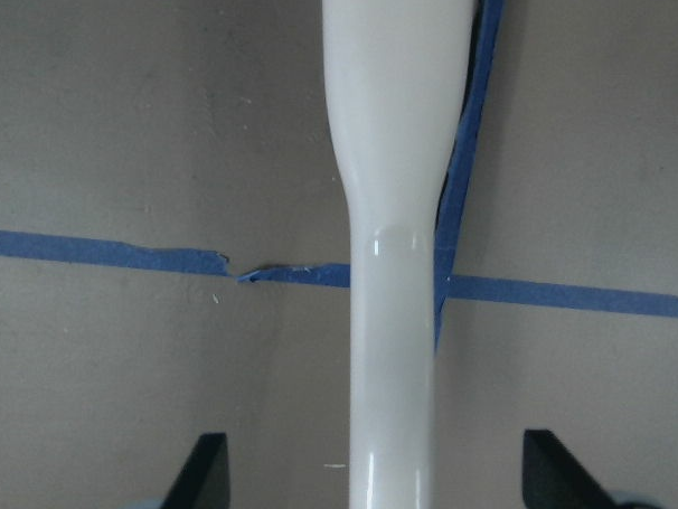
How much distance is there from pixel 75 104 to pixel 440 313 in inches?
6.15

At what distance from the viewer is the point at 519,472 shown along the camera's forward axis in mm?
238

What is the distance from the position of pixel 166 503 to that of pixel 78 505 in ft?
0.50

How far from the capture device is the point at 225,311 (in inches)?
8.10

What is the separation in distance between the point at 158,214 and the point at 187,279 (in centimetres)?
2.7

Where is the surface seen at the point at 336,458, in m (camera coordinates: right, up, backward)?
(-0.001, -0.091, -0.230)

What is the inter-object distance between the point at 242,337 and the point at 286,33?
0.380ft

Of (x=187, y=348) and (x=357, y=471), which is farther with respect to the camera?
(x=187, y=348)

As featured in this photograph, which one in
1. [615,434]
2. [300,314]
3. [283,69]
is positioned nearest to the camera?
[283,69]

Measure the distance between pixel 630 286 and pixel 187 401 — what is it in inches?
7.47

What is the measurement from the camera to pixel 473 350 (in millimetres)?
217

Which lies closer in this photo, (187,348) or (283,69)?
(283,69)

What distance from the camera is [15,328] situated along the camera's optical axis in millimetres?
202

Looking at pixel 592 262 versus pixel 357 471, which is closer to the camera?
pixel 357 471

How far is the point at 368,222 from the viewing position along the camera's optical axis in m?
0.14

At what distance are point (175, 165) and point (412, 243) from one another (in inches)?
3.85

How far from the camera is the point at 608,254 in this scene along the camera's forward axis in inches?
8.17

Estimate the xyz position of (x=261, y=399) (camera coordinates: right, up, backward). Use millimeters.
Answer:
(-33, -62, -219)

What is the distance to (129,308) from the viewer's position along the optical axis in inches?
7.98

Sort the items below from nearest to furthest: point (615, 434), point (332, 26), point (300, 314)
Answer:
point (332, 26) → point (300, 314) → point (615, 434)

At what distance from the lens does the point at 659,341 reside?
0.726 feet

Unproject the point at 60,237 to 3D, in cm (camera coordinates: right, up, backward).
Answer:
(-10.4, 0.6, -19.3)

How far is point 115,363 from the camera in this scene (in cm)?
20.9
